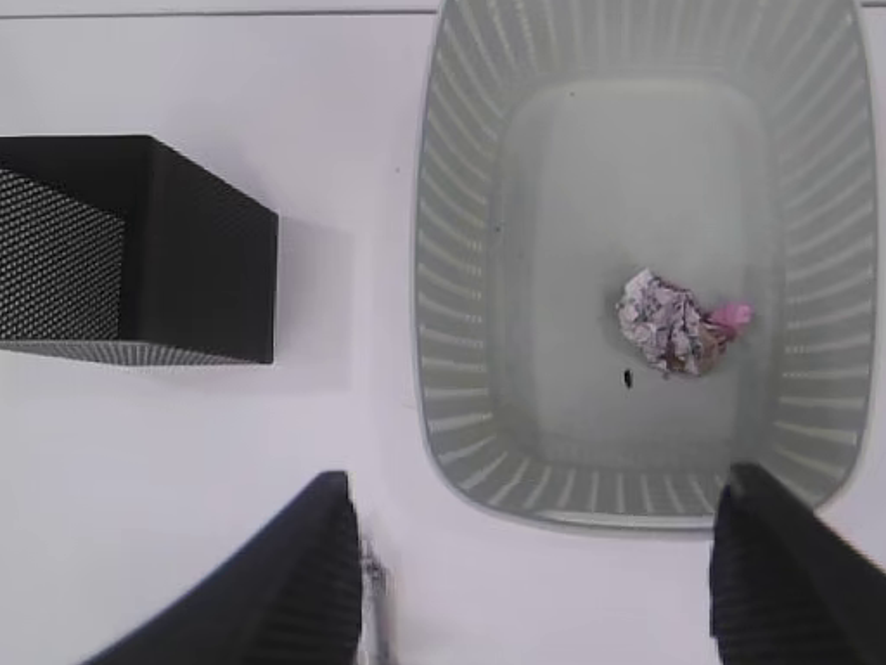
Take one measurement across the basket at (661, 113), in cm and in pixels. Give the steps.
Real size: about 15.8 cm
Edges: (416, 231), (874, 231)
Size in pixels = 874 - 416 = 458 px
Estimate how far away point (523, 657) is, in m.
0.362
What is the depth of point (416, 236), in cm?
29.7
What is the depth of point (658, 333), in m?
0.356
